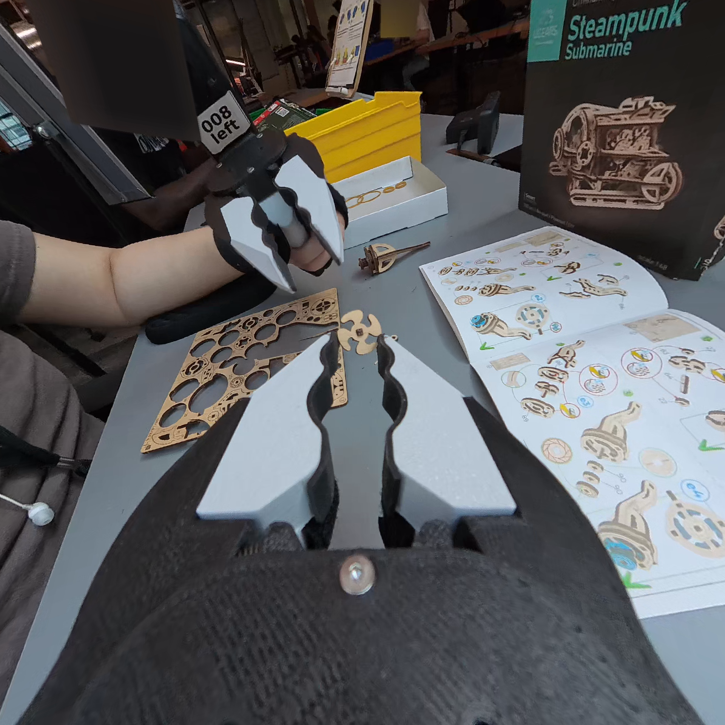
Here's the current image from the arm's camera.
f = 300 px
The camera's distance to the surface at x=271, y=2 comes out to 4438 mm.
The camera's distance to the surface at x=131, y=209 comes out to 823 mm.
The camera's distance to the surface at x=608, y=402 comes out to 178 mm.
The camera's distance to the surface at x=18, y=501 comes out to 239 mm.
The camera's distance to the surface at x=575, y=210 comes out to 288 mm.
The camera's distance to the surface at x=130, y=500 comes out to 235 mm.
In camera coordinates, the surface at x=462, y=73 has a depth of 2417 mm.
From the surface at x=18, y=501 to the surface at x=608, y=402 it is 427 mm.
